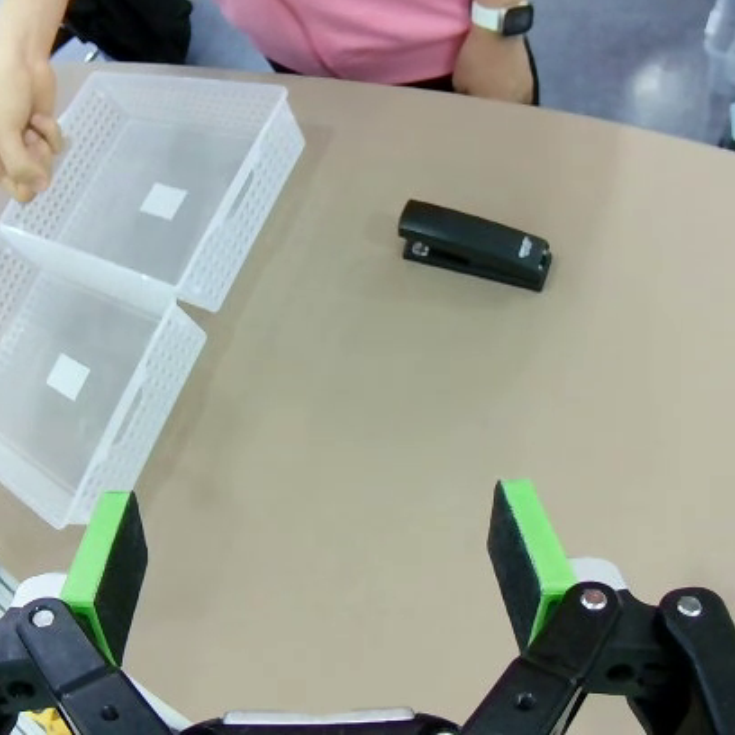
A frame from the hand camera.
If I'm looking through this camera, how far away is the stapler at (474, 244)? 46.7 centimetres
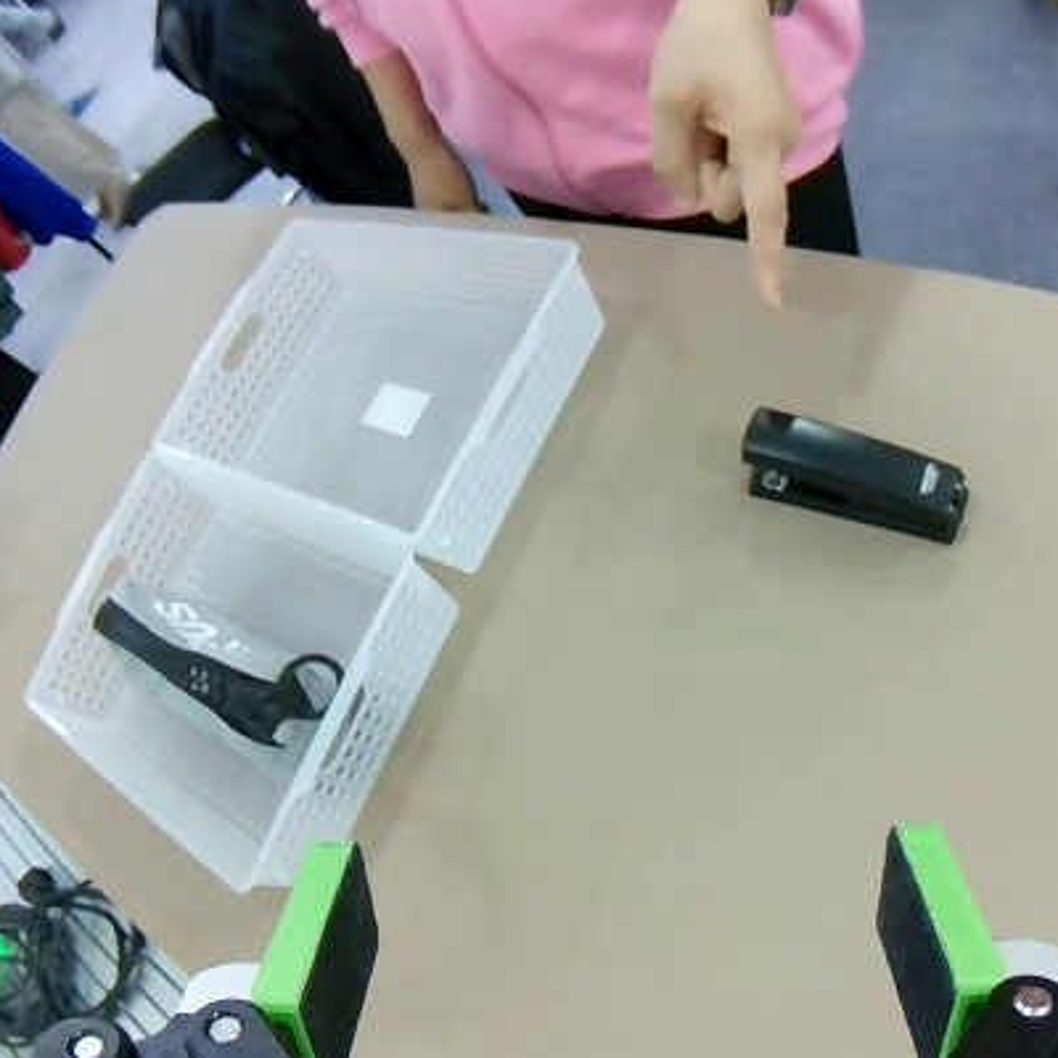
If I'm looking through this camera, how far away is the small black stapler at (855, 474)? 46.6 centimetres
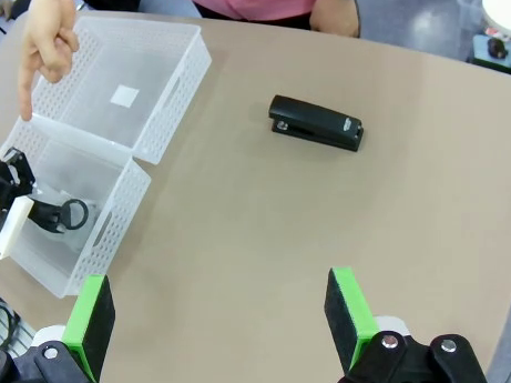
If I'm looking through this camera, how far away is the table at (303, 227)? 47.1 centimetres
